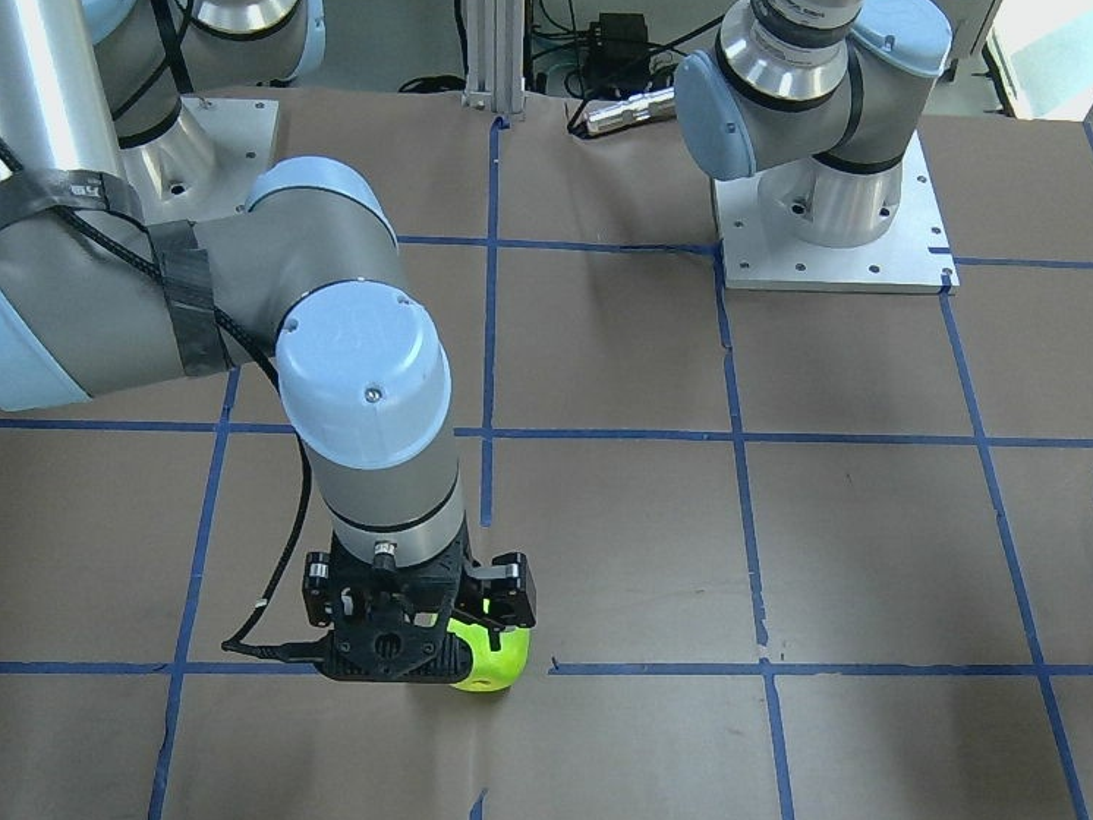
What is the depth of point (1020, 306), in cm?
108.8
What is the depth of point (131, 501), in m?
0.91
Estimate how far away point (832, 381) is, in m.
1.03
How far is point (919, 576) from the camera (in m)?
0.92
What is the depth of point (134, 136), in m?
0.99
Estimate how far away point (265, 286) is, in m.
0.52
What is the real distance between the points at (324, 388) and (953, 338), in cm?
80.0
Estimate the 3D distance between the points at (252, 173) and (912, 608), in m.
0.82
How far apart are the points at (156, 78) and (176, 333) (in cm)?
56.6
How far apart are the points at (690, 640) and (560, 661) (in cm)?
11.3
